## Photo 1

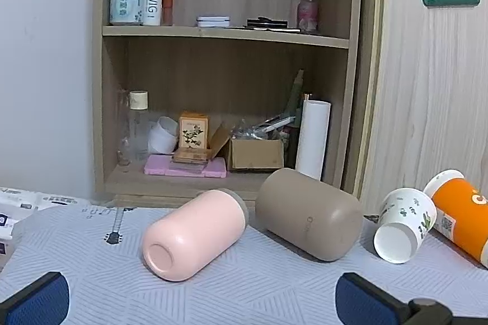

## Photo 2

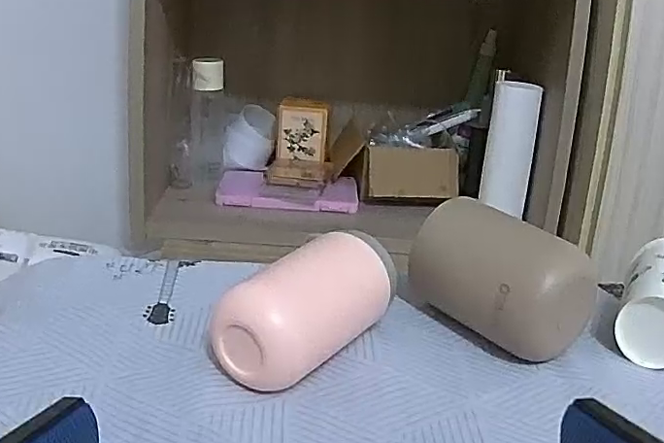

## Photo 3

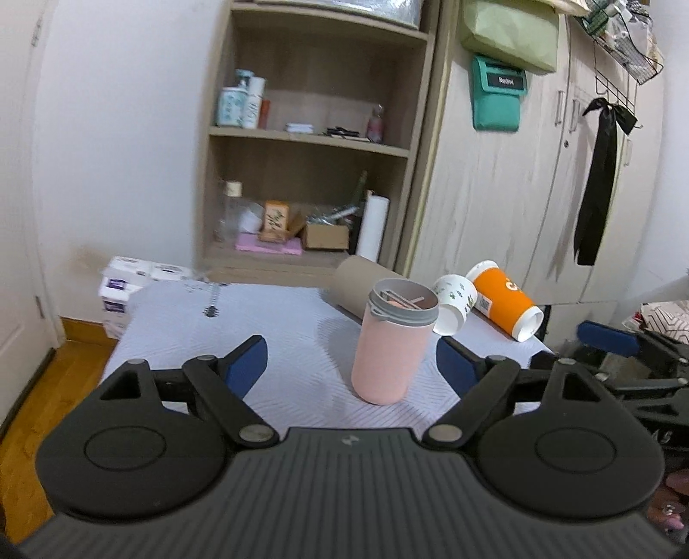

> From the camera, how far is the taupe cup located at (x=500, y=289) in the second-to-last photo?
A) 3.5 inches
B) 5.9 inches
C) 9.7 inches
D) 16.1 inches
D
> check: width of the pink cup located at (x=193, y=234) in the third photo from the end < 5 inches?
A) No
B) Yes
B
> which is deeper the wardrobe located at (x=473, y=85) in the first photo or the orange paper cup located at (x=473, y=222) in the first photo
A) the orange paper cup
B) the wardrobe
B
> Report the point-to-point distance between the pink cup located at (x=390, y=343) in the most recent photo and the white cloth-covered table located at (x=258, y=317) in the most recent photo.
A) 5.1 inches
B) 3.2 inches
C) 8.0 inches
C
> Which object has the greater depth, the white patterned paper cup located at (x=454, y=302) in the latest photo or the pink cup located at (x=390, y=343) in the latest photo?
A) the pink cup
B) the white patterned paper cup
B
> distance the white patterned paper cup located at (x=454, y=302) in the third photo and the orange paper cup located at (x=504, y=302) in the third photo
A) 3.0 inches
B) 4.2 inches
B
